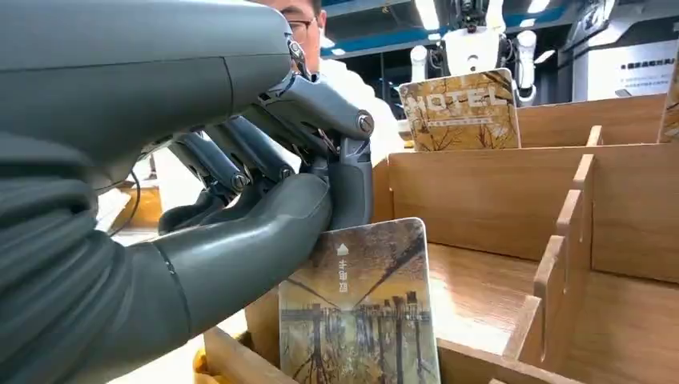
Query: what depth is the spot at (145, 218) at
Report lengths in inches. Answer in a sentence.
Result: It's about 19.2 inches away.
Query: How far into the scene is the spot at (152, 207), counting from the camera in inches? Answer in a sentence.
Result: The camera is 19.2 inches from the spot at (152, 207).
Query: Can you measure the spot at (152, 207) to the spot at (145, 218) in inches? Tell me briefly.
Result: Somewhere around 0.8 inches.
